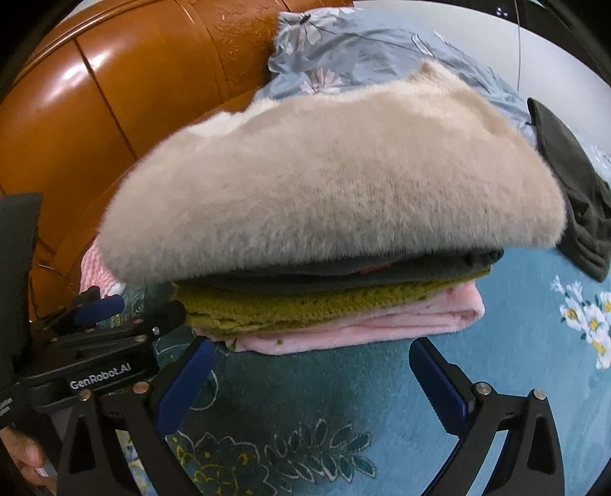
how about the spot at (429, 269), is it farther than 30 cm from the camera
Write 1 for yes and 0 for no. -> 0
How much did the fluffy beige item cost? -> I can't tell its price from a photo.
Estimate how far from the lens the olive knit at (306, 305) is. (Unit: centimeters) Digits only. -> 18
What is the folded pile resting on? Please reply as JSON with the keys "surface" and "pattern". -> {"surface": "bed", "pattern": "floral"}
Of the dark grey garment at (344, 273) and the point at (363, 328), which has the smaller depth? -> dark grey garment
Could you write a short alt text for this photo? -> A gripper reaches toward a pile of folded fabrics on a bed, with a fluffy beige one on top.
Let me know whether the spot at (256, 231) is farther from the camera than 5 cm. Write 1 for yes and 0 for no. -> 1
